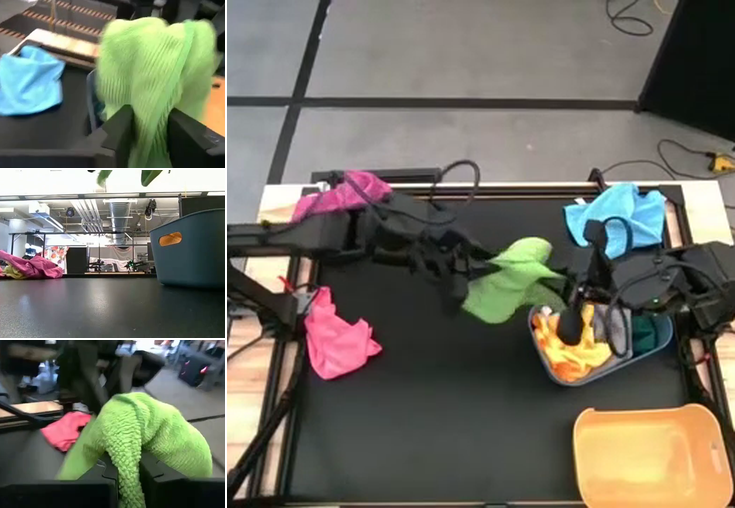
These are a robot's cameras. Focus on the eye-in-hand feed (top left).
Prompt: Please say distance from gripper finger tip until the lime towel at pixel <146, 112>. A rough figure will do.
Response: 0.02 m

